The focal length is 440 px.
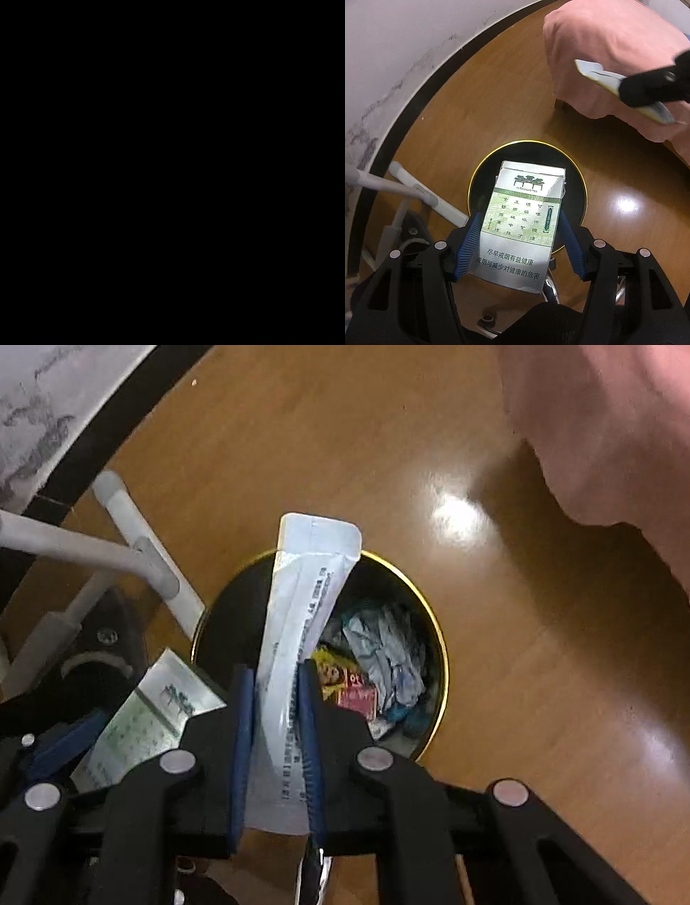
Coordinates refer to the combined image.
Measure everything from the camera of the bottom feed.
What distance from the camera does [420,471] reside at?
2.090ft

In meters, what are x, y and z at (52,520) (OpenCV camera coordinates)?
(-0.645, -0.222, 0.791)

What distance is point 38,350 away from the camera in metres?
0.478

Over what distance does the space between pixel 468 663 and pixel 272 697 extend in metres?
0.537

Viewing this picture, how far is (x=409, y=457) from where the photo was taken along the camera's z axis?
641mm

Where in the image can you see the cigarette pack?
(152, 711)

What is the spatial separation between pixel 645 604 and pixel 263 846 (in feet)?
2.378

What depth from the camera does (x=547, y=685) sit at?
0.588 meters

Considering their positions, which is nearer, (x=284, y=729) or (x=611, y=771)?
(x=284, y=729)

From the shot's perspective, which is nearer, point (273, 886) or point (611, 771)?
point (611, 771)

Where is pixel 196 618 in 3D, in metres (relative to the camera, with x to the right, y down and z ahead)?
(-0.242, -0.008, 0.687)

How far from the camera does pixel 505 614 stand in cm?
60.5

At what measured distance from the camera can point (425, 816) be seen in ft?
0.229

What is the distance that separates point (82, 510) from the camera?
796 mm

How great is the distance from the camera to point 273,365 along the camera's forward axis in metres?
0.700

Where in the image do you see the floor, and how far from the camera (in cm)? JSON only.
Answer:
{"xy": [345, 392], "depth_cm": 66.7}

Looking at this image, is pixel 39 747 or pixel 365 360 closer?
pixel 39 747

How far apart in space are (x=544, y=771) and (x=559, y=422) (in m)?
0.478

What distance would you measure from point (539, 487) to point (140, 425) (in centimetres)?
77.4

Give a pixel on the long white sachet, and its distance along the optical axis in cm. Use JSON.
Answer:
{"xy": [309, 576], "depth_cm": 13.6}
